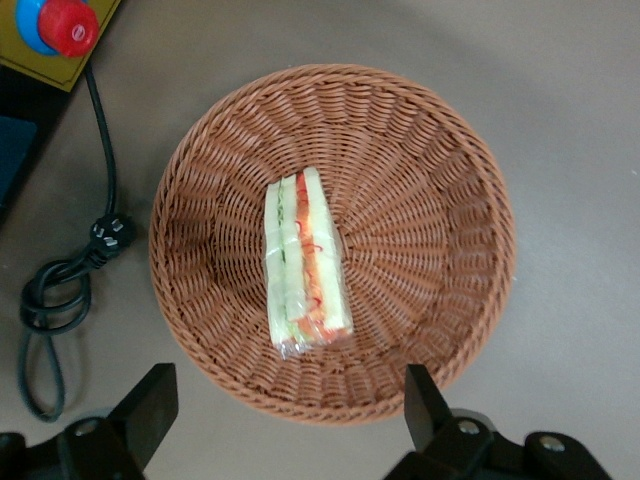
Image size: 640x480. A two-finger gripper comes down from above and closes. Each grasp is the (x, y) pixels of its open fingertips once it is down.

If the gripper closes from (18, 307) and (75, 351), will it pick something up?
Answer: No

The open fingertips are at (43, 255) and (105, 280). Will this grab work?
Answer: Yes

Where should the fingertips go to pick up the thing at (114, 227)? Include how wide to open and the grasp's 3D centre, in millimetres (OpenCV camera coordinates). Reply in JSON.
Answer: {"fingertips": [[54, 246], [105, 282]], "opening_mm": 60, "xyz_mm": [-236, 19, 374]}

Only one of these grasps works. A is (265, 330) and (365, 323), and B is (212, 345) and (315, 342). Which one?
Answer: A

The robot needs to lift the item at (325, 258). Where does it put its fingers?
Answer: [[248, 302], [364, 274]]

